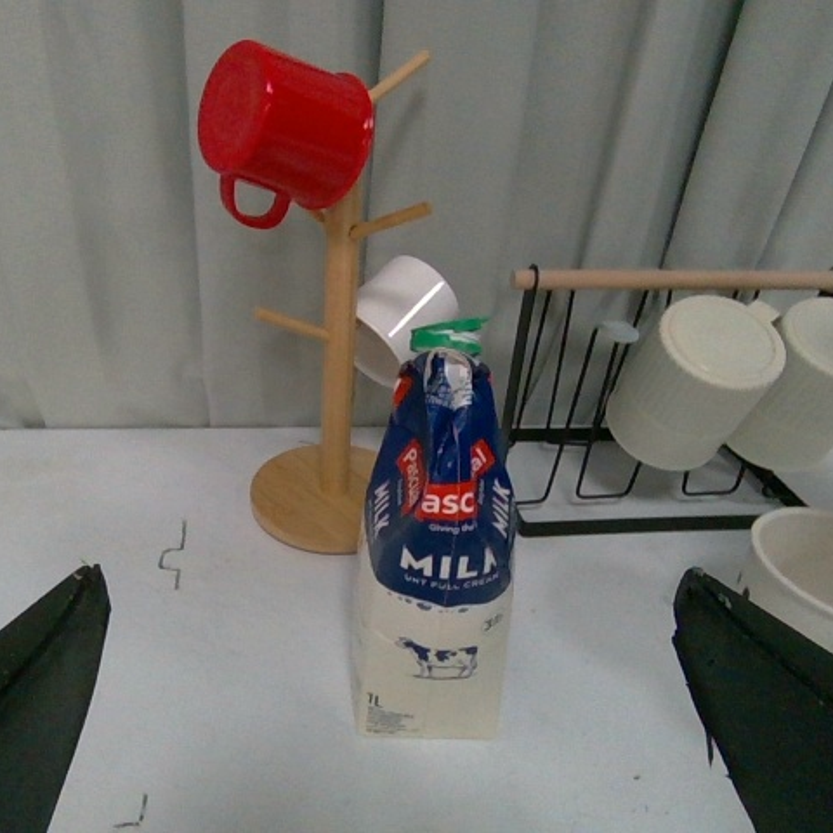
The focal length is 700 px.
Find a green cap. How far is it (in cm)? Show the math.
Location: (460, 334)
Endpoints: (412, 336), (479, 336)
Apparent span = 479 - 412 = 67 px
Real span ≈ 2.8 cm
Distance = focal length · real span / apparent span = 700 · 2.8 / 67 = 29.3 cm
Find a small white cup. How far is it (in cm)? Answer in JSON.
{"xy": [406, 295], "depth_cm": 46.6}
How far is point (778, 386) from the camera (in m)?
0.431
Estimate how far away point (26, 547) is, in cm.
48.6
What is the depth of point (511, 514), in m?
0.296
